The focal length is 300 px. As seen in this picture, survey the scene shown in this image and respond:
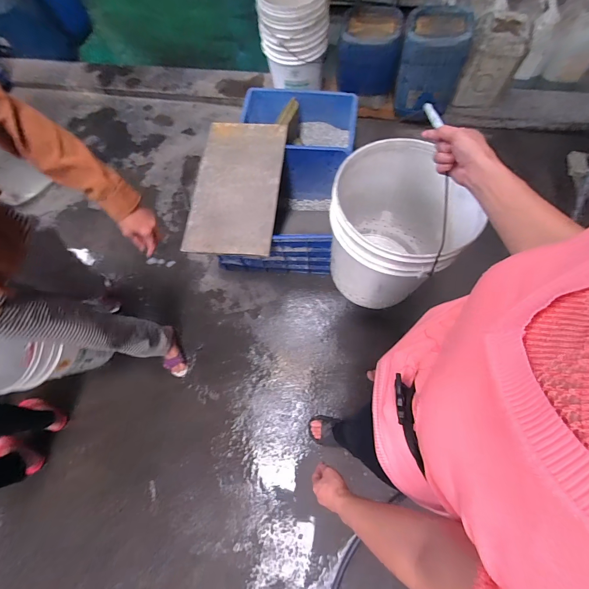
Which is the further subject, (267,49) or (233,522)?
(267,49)

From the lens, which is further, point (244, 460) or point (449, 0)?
point (449, 0)

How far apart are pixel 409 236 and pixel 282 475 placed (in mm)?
988

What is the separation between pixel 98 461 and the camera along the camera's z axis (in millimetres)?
1342

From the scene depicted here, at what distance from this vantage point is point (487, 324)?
0.250 m

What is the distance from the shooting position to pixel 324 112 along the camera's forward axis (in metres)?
1.520

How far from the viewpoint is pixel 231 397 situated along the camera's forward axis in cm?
129.7

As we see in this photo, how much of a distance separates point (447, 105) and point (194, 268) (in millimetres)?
1501

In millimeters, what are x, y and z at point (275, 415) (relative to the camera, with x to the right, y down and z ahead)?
(-78, 498, 1254)

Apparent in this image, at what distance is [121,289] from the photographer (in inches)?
57.20

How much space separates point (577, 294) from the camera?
0.648 feet

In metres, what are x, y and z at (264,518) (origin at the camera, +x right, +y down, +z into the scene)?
(-0.113, 0.836, 1.135)

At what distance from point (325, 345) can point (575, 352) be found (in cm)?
117.1

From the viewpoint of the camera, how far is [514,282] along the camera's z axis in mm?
251

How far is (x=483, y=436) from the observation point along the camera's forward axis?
199 mm

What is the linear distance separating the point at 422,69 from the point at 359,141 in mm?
412

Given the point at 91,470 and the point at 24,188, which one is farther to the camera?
the point at 24,188

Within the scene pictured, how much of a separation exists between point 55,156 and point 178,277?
38.79 inches

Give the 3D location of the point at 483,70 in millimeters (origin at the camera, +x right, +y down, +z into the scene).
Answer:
(864, -1022, 1390)

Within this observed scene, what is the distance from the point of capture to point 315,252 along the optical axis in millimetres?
1221

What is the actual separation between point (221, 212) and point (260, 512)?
3.732ft

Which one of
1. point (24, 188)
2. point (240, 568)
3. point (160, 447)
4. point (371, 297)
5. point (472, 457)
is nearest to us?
point (472, 457)

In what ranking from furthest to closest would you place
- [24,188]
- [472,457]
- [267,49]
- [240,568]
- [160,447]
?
1. [24,188]
2. [267,49]
3. [160,447]
4. [240,568]
5. [472,457]
